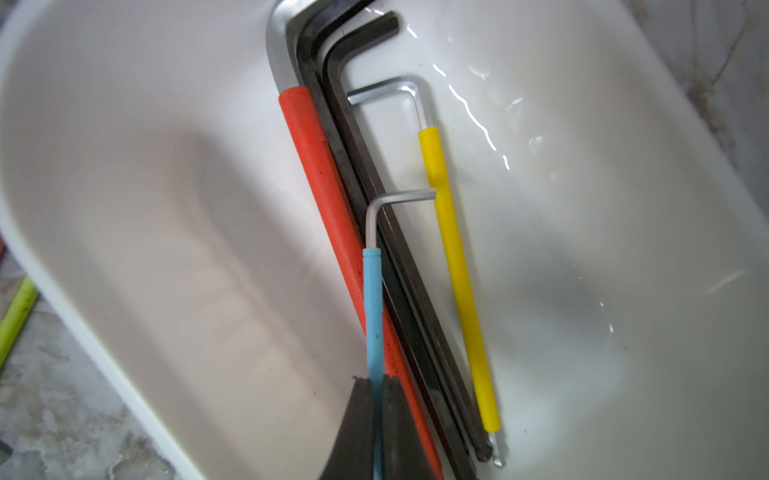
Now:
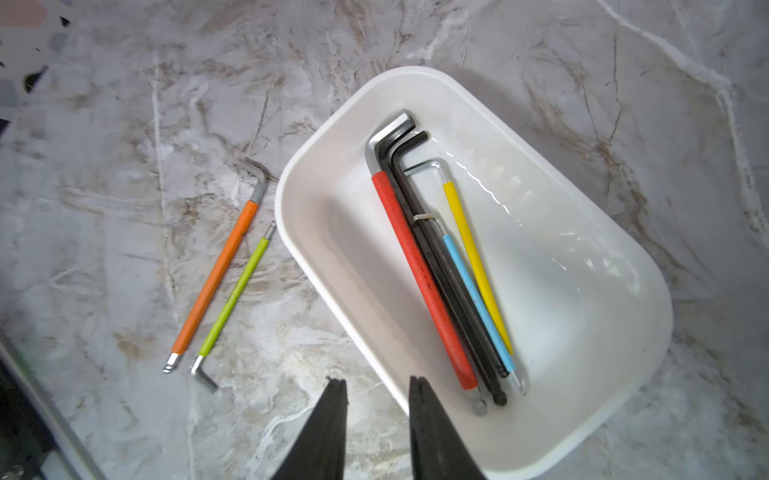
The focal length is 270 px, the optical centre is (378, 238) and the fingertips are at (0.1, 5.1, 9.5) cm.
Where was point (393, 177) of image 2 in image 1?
[324, 104]
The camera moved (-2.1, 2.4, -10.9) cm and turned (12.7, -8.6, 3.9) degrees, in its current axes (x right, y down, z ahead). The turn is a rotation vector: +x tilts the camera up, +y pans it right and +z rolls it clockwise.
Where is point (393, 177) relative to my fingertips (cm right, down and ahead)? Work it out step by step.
Match in image 1: (324, 104)
Lens distortion: small
Corrected for the turn = (324, 104) rotated by (-12.7, 8.6, -3.9) degrees = (362, 176)
Parallax in x = 362 − 393 = -31 px
Pixels from centre = 362 − 378 = -16 px
Depth = (focal length × move right − pixels from centre × move ahead) / parallax = (270 × (-2.1) − (-16) × (-10.9)) / (-31) = (-567 − 174.4) / (-31) = -741.4 / (-31) = 23.9 cm
Right of the camera ≈ 1.3 cm
Down from the camera ≈ -5.0 cm
Offset = (right, down, depth) − fingertips = (1.3, -5.0, 23.9) − (0.1, 5.1, 9.5) = (1.2, -10.1, 14.4) cm
Between the fingers? no
